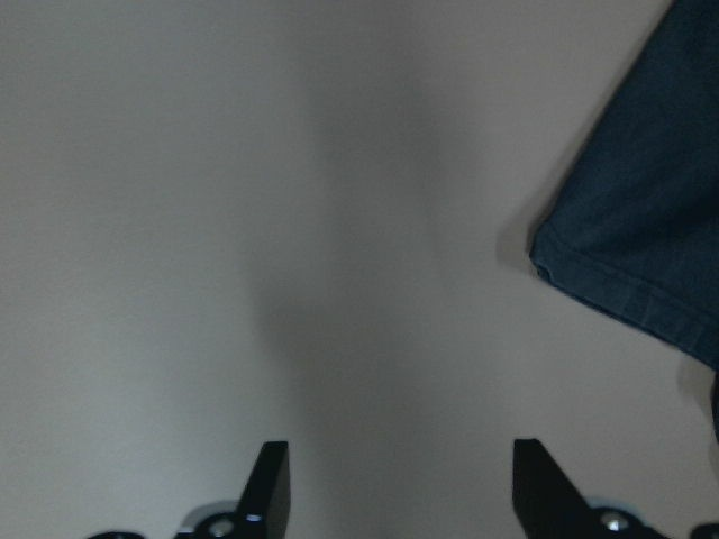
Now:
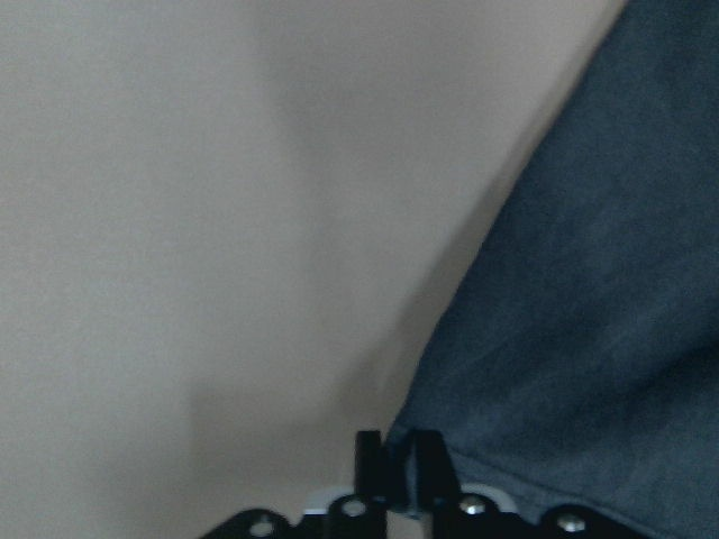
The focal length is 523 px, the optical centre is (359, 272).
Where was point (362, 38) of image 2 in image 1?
[525, 66]
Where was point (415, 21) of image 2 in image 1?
[551, 57]
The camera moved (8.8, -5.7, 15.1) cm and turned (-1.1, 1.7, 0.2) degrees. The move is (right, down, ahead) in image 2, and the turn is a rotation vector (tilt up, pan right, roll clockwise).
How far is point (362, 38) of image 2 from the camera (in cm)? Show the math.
In image 1: (525, 66)
Lens distortion: small
With the camera's turn undone = (525, 66) rotated by (1.1, -1.7, -0.2) degrees = (509, 56)
Disparity in x = 509 − 362 = 147 px
Pixels from centre = 509 − 359 = 150 px
Depth = (focal length × move right − pixels from centre × move ahead) ÷ disparity = (523 × 8.8 − 150 × 15.1) ÷ 147 = (4602.4 − 2265) ÷ 147 = 2337.4 ÷ 147 = 15.9 cm
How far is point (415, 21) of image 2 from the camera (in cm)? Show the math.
In image 1: (551, 57)
Lens distortion: small
With the camera's turn undone = (551, 57) rotated by (1.1, -1.7, -0.2) degrees = (534, 47)
Disparity in x = 534 − 415 = 119 px
Pixels from centre = 534 − 359 = 175 px
Depth = (focal length × move right − pixels from centre × move ahead) ÷ disparity = (523 × 8.8 − 175 × 15.1) ÷ 119 = (4602.4 − 2642.5) ÷ 119 = 1959.9 ÷ 119 = 16.5 cm
